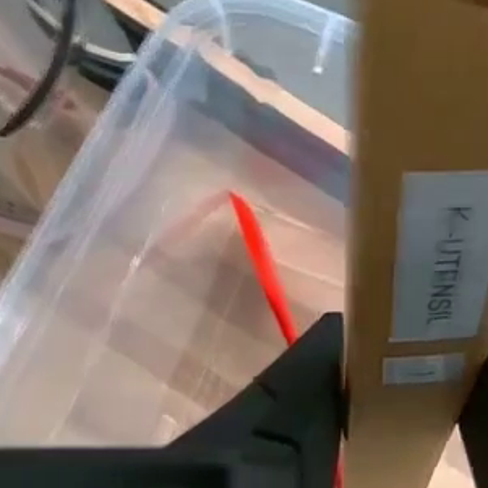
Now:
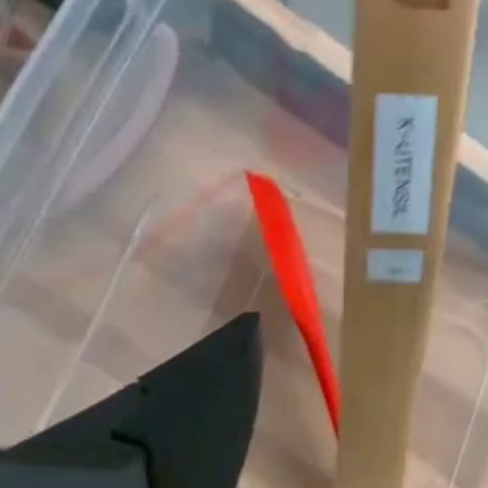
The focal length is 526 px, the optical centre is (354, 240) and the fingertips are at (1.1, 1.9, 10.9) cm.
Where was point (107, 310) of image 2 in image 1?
[122, 304]
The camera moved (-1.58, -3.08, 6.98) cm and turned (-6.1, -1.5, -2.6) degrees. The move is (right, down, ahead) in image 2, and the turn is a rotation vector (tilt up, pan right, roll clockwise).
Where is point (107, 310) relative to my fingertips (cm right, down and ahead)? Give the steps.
In image 1: (122, 304)
Lens distortion: small
Corrected for the turn = (122, 304) rotated by (6.1, 1.5, 2.6) degrees = (138, 237)
Disparity in y = 237 − 310 = -73 px
Pixels from centre = 237 − 240 = -3 px
Depth = (focal length × move down − pixels from centre × move ahead) ÷ disparity = (526 × (-3.08) − (-3) × 6.98) ÷ (-73) = (-1620.08 − (-20.94)) ÷ (-73) = -1599.14 ÷ (-73) = 21.9 cm
Right of the camera = (x − centre x) × depth ÷ focal length = (107 − 354) × 21.9 ÷ 526 = -10.3 cm
Down from the camera = (y − centre y) × depth ÷ focal length = (310 − 240) × 21.9 ÷ 526 = 2.9 cm
Offset = (right, down, depth) − fingertips = (-10.3, 2.9, 21.9) − (1.1, 1.9, 10.9) = (-11.4, 1.0, 11.0) cm
Between the fingers? no
